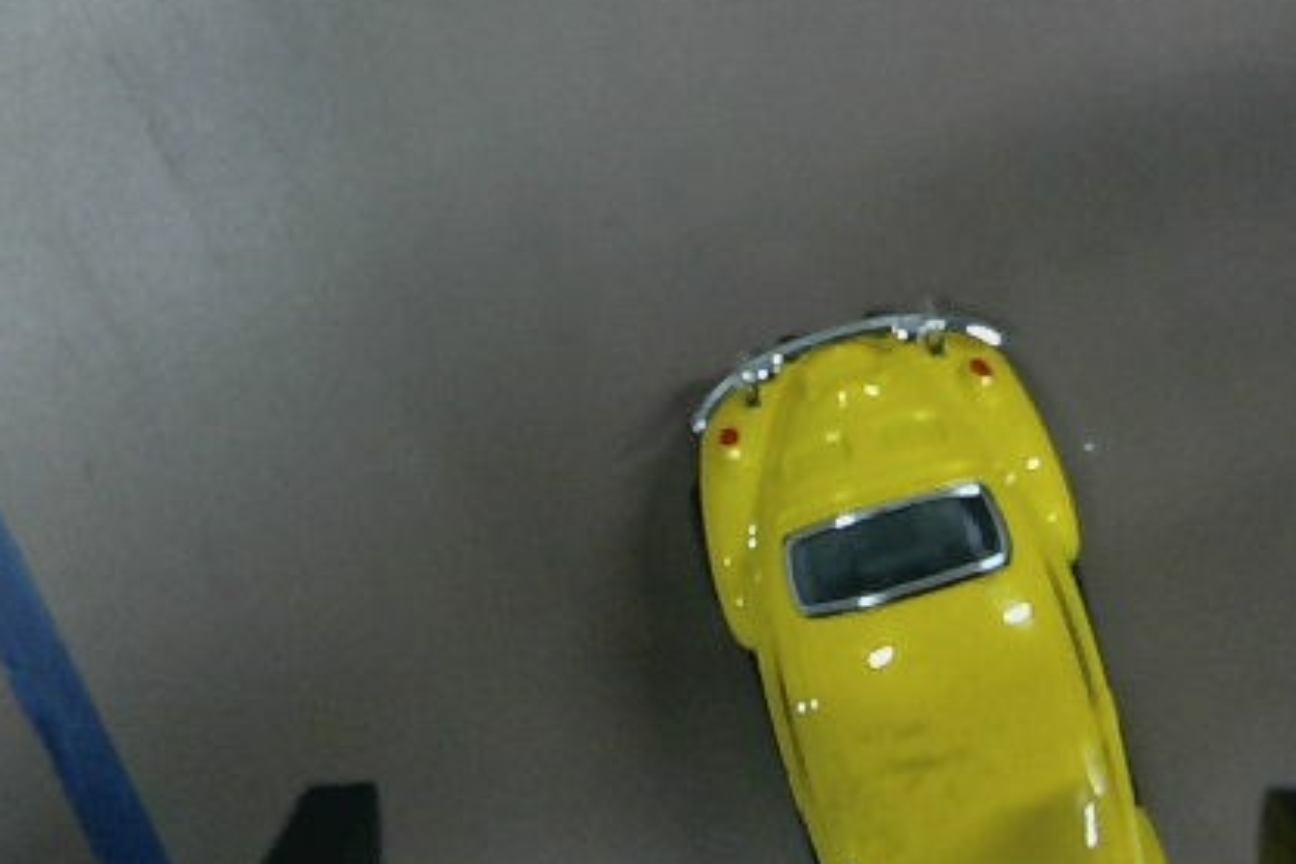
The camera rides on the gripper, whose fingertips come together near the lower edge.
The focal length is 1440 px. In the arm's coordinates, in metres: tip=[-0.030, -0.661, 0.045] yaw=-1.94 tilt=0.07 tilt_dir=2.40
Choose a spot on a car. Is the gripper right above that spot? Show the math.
Car: pixel (890, 526)
Spot straight below the gripper: (801, 768)
Gap right in the picture ≈ 0.010 m
Gap up in the picture ≈ 0.029 m
Picture right, in the arm's axes = (cos(yaw), sin(yaw)) = (cos(-1.94), sin(-1.94)) = (-0.361, -0.933)
Picture up, in the arm's axes = (-sin(yaw), cos(yaw)) = (0.933, -0.361)
Move = gap right * picture right + gap up * picture up = 0.010 * (-0.361, -0.933) + 0.029 * (0.933, -0.361) = (0.023, -0.020) m
New position = tip + move = (-0.030, -0.661) + (0.023, -0.020) = (-0.007, -0.681) m
Length of the move = sqrt(0.023^2 + (-0.020)^2) = 0.030 m
Lined up (within 0.02 m)? 0.030 >= 0.02, so no
